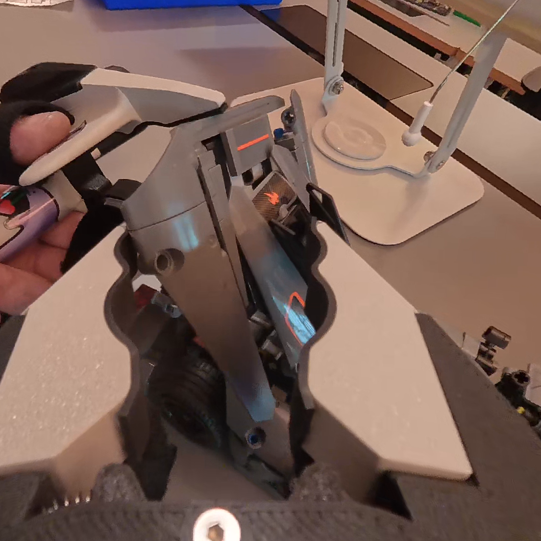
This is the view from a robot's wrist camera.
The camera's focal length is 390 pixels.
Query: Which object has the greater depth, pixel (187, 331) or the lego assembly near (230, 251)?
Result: pixel (187, 331)
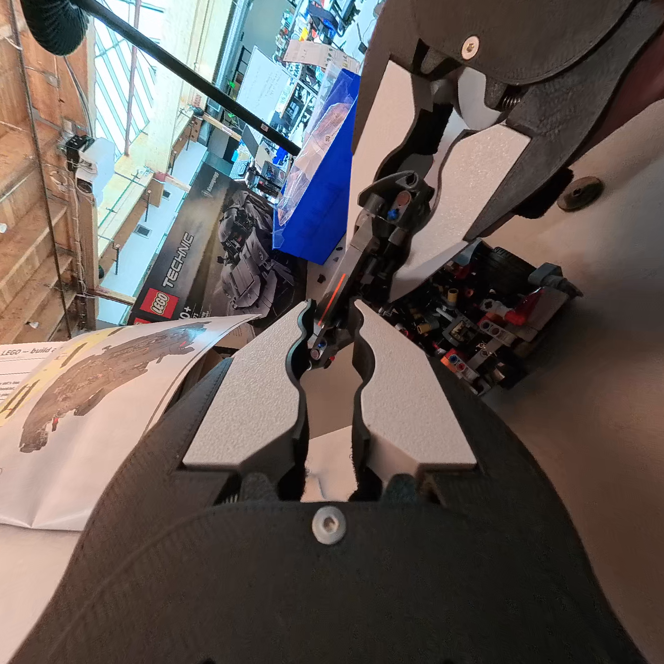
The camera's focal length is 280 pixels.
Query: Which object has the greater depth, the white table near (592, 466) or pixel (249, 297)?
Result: pixel (249, 297)
